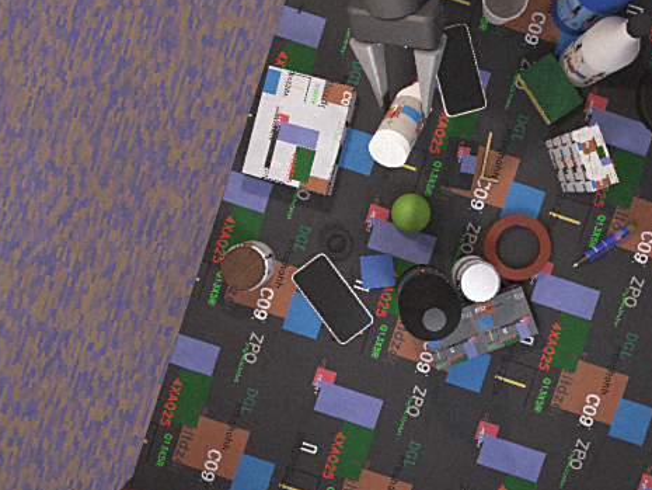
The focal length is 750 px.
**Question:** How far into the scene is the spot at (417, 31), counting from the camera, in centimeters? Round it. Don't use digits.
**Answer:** Eighty-four centimetres.

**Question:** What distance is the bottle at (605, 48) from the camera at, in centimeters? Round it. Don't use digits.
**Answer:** One hundred three centimetres.

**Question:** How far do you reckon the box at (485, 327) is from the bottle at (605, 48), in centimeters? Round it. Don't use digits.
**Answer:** Forty-eight centimetres.

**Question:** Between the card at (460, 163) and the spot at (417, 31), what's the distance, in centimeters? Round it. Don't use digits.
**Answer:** Forty-five centimetres.

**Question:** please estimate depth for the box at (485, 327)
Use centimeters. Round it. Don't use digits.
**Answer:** One hundred twenty-three centimetres.

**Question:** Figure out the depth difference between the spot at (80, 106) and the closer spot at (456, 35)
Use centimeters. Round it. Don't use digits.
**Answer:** Eighty-one centimetres.

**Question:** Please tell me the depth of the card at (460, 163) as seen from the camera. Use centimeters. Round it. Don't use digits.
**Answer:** One hundred twenty-six centimetres.

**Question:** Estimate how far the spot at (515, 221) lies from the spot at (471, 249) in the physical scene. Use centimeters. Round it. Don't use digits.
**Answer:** Nine centimetres.

